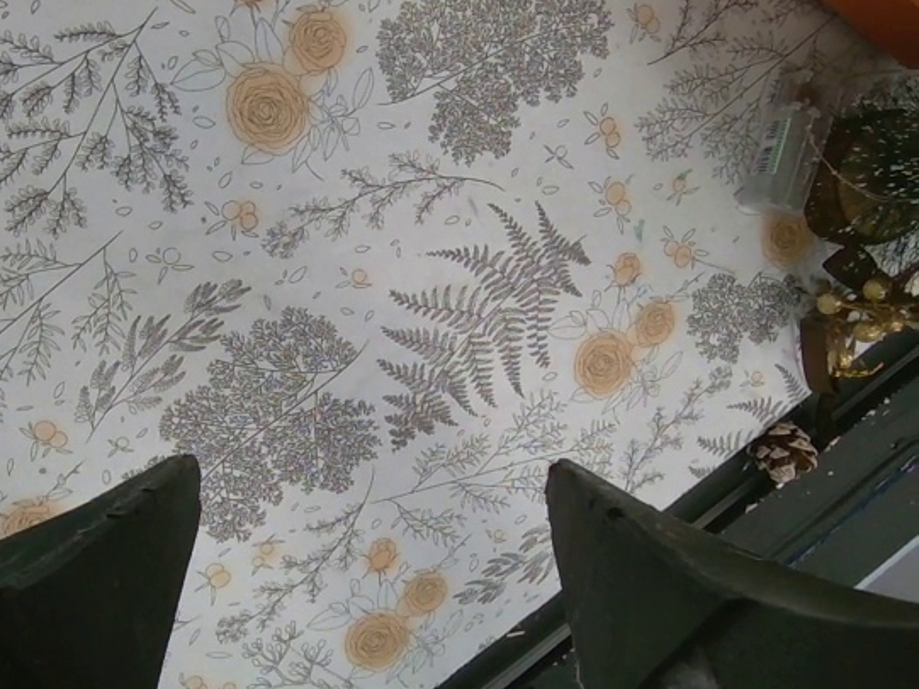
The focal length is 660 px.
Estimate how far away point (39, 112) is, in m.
0.294
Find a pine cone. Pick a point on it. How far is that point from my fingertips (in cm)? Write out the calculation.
Where the fingertips would meet: at (369, 474), depth ~ 14.9 cm
Pine cone: at (785, 453), depth ~ 43.1 cm
Ahead = object depth - fingertip depth = 43.1 - 14.9 = 28.2 cm
Right of the fingertips ~ 27.0 cm
Down from the fingertips ~ 2.4 cm
Total distance = sqrt(ahead**2 + right**2 + down**2) = sqrt(28.2**2 + 27.0**2 + 2.4**2) = 39.1 cm
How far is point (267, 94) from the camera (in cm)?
31.6
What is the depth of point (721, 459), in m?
0.436
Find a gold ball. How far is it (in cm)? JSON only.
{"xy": [875, 289], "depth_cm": 36.9}
